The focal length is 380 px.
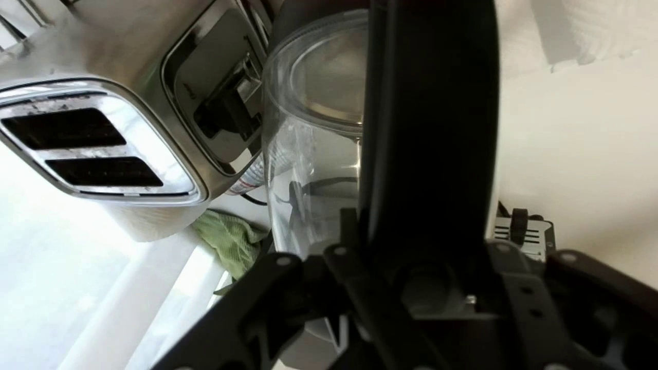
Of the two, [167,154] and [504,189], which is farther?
[504,189]

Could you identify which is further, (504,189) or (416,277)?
(504,189)

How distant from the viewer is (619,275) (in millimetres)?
109

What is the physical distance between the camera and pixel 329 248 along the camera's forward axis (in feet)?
0.419

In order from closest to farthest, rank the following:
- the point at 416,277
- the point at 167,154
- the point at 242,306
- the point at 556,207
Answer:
the point at 242,306 < the point at 416,277 < the point at 167,154 < the point at 556,207

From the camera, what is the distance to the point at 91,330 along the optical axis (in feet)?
2.012

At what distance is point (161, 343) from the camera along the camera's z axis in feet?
2.308

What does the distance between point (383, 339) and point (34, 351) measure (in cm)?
68.5

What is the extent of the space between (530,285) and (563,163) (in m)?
0.353

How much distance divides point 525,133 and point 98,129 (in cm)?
38.9

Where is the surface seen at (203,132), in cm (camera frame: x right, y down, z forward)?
(-10.2, -4.4, 30.0)

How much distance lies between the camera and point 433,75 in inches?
4.83

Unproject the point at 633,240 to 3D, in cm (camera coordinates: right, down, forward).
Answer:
(35.2, 6.2, 44.1)

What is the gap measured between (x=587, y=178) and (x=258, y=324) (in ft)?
1.375

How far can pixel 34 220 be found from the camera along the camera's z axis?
0.569m

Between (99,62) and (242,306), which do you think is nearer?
(242,306)

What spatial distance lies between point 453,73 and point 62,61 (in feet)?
0.901

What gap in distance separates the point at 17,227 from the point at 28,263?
0.181 ft

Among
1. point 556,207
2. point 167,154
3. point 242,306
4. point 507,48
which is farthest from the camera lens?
point 556,207

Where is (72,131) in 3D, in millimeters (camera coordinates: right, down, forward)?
(-217, -47, 316)

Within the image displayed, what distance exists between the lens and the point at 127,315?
658 mm

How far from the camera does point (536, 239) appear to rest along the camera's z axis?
419 millimetres

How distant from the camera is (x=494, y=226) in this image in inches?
17.37
